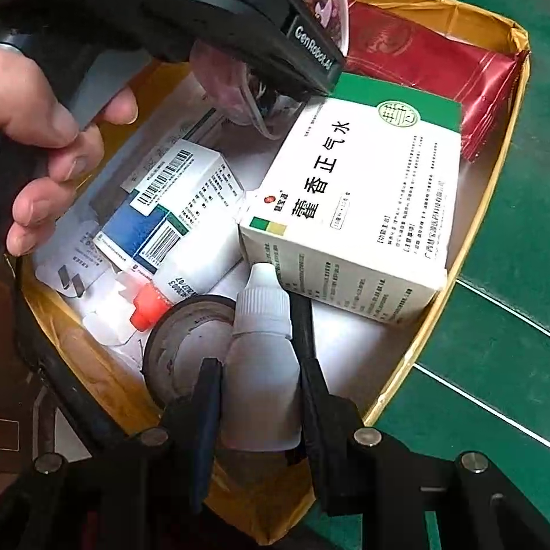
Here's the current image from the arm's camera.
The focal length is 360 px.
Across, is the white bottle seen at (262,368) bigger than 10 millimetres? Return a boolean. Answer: True
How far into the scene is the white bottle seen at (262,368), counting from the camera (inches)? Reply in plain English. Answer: Seen from the camera, the white bottle seen at (262,368) lies at a depth of 4.3 inches.
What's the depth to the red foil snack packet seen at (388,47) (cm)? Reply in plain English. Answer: The camera is separated from the red foil snack packet seen at (388,47) by 17.4 centimetres.
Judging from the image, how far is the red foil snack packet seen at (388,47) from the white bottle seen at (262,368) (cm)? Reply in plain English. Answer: A string stretched from the red foil snack packet seen at (388,47) to the white bottle seen at (262,368) would measure 19.2 centimetres.
